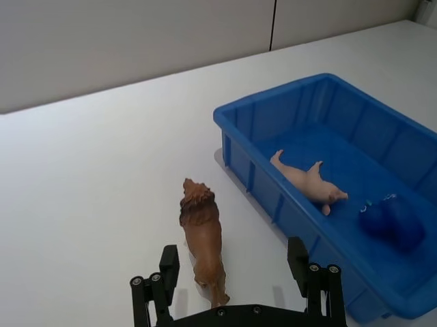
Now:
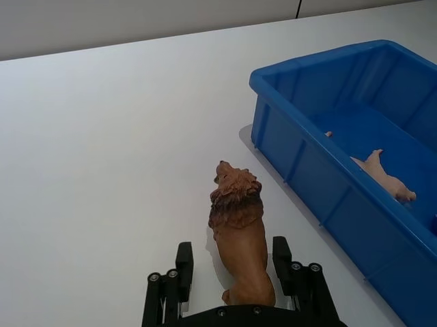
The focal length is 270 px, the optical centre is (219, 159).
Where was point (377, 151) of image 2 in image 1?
[319, 162]
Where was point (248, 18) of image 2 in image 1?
[226, 55]
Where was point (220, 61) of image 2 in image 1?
[201, 95]
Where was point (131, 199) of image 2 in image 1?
[128, 211]
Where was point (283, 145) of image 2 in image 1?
[241, 163]
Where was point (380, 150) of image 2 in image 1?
[321, 162]
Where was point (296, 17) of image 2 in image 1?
[270, 49]
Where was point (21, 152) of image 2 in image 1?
[44, 180]
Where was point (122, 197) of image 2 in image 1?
[121, 210]
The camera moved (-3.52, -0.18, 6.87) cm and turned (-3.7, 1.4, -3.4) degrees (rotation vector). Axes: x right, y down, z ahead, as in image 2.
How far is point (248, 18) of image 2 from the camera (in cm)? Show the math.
In image 1: (226, 55)
Lens distortion: small
Corrected for the turn = (226, 55) rotated by (3.7, -1.4, 3.4) degrees = (226, 35)
Shift in x = 226 - 248 = -22 px
Pixels from centre = 226 - 219 = 7 px
Depth = (focal length * move right - pixels from centre * move ahead) / shift = (270 * (-3.52) - 7 * 6.87) / (-22) = (-950.4 - 48.09) / (-22) = -998.49 / (-22) = 45.4 cm
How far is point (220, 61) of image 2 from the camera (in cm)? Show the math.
In image 1: (201, 95)
Lens distortion: small
Corrected for the turn = (201, 95) rotated by (3.7, -1.4, 3.4) degrees = (198, 75)
Shift in x = 198 - 220 = -22 px
Pixels from centre = 198 - 219 = -21 px
Depth = (focal length * move right - pixels from centre * move ahead) / shift = (270 * (-3.52) - (-21) * 6.87) / (-22) = (-950.4 - (-144.27)) / (-22) = -806.13 / (-22) = 36.6 cm
